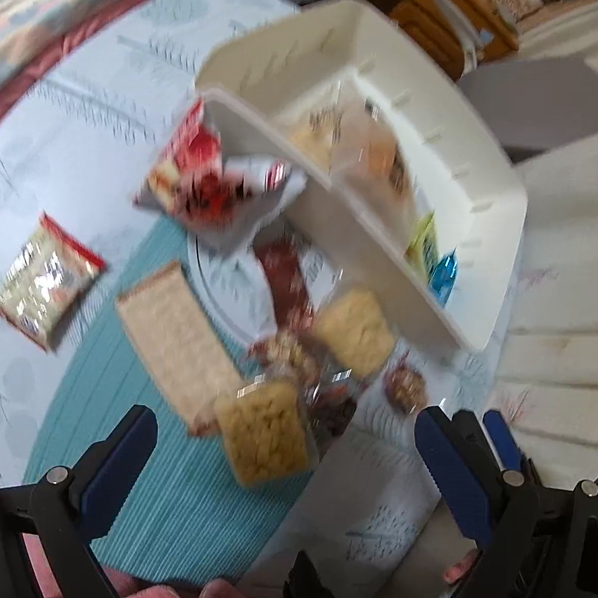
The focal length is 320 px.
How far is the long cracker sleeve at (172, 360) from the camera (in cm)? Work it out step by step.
True size ≈ 5.6 cm
Endpoints: (149, 374), (217, 335)
Size in the image = sqrt((217 - 149)^2 + (374 - 335)^2) = 78 px
Depth = focal length * true size / size in the image = 320 * 5.6 / 78 = 23.0 cm
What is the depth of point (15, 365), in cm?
17.6
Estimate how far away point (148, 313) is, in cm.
20.5
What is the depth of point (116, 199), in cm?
20.7
